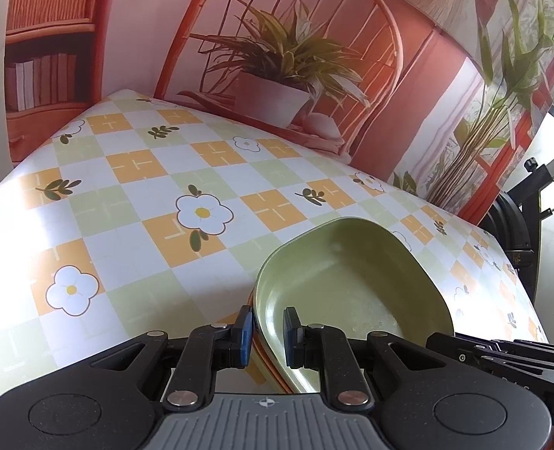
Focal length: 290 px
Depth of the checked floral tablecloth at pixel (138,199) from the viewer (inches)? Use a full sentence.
The depth of the checked floral tablecloth at pixel (138,199) is 9.8 inches.
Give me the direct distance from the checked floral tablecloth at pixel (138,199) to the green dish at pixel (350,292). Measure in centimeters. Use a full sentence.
In the real scene, the checked floral tablecloth at pixel (138,199) and the green dish at pixel (350,292) are separated by 20.4 centimeters, point to point.
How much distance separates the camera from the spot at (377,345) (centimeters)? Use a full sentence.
Relative to the camera, the spot at (377,345) sits at a depth of 8.5 centimeters.
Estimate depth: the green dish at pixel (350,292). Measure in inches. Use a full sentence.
Measured from the camera, the green dish at pixel (350,292) is 8.1 inches away.
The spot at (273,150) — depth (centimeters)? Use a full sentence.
The spot at (273,150) sits 41.8 centimeters from the camera.
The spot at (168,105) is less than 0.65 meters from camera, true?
Yes
